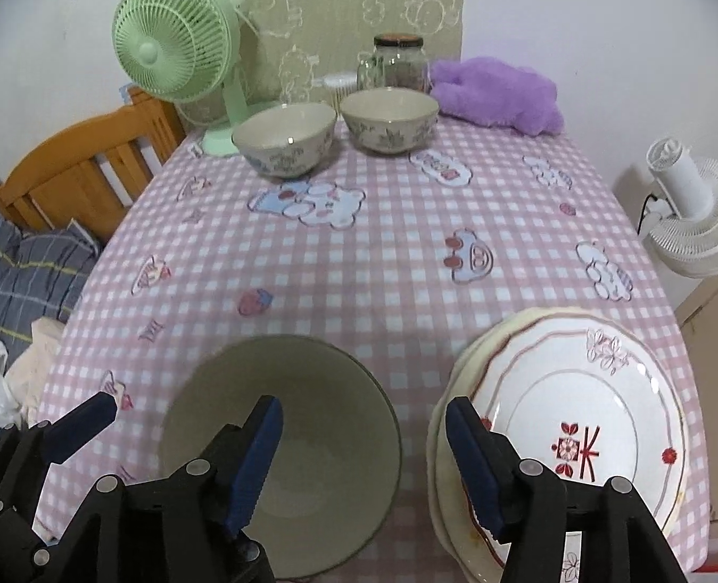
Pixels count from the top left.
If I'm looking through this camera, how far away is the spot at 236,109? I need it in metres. 0.448
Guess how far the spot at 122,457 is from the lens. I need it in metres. 0.196
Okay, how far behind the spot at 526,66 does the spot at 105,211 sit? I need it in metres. 0.292
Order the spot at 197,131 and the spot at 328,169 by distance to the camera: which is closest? spot at 328,169
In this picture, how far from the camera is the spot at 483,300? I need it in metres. 0.262
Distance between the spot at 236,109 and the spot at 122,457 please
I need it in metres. 0.501
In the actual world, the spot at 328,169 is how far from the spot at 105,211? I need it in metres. 0.770
